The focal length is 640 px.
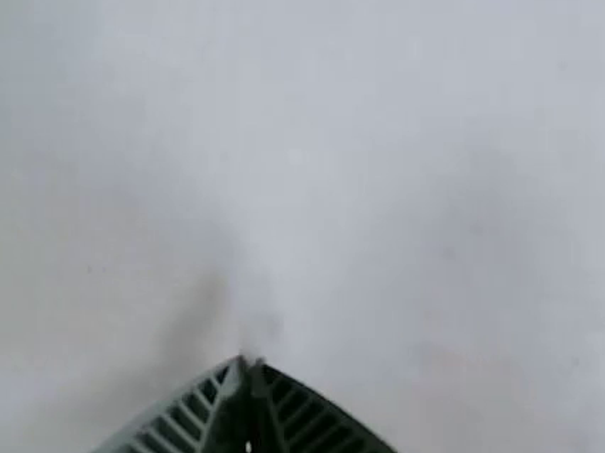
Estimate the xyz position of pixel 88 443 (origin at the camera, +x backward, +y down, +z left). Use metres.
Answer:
(-0.132, 0.045, 0.045)

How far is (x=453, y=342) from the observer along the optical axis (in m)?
0.134

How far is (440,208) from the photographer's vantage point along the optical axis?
5.17 inches

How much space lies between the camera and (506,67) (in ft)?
0.425

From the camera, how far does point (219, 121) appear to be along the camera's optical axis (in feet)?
0.418

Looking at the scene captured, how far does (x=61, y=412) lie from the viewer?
0.130 m

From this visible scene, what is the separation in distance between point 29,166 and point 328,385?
0.075 meters

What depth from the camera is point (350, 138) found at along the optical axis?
0.129 meters

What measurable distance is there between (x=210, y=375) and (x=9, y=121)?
6.4 centimetres

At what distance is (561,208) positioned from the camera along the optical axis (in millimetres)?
133

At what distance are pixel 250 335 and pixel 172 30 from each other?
62 mm

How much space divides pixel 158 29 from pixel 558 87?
3.10 inches

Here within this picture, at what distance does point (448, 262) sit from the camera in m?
0.133

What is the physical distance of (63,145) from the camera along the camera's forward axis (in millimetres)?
126

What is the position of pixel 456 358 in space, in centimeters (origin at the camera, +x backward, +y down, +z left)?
(-13.4, 2.7, -3.2)

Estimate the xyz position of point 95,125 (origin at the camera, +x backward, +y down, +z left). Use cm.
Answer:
(-12.7, -2.0, 4.1)

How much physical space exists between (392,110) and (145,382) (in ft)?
0.244
